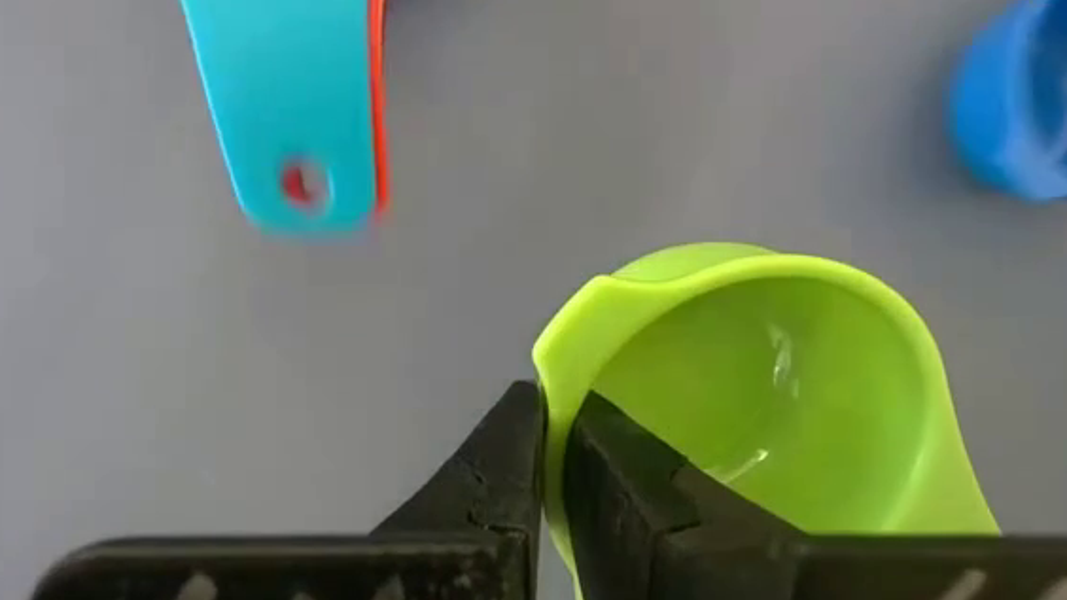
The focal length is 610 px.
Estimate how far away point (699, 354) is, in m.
0.12
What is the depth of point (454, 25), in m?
0.17
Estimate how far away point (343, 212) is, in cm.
12.6
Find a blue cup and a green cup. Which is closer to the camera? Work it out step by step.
Blue cup: at (1049, 67), depth ≈ 17.1 cm
Green cup: at (755, 349), depth ≈ 11.7 cm
Comparison: 11.7 < 17.1
Closer to the camera: green cup
